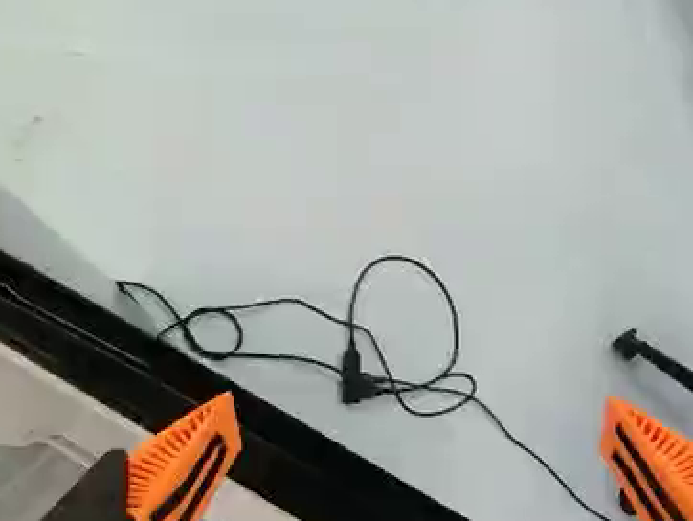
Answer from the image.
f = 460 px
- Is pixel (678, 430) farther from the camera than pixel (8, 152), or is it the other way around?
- pixel (8, 152)
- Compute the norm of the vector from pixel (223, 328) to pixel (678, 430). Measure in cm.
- approx. 114 cm
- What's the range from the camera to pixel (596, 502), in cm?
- approx. 92 cm
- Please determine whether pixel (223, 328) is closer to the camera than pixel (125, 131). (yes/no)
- yes
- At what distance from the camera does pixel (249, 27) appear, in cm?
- approx. 153 cm
